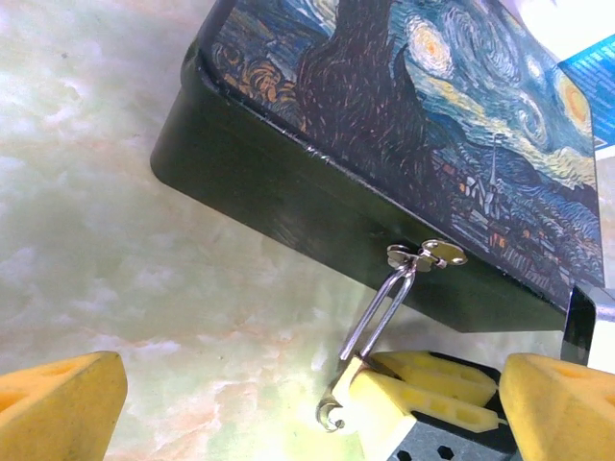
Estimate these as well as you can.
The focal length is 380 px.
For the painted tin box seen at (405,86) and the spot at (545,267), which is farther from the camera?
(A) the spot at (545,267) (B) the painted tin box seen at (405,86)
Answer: (A) the spot at (545,267)
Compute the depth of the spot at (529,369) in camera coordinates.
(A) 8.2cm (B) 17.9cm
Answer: (A) 8.2cm
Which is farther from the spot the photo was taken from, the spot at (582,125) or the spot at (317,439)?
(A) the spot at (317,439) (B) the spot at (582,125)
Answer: (B) the spot at (582,125)
